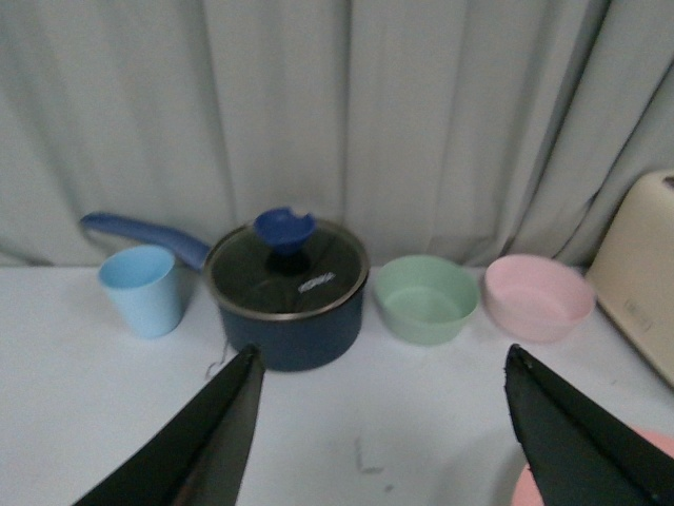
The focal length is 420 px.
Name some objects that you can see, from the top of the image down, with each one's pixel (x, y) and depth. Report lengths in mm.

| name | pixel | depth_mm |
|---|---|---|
| gray curtain | [468, 132] | 439 |
| cream toaster | [631, 273] | 461 |
| light blue cup | [141, 281] | 482 |
| pink bowl | [532, 297] | 536 |
| green bowl | [422, 299] | 534 |

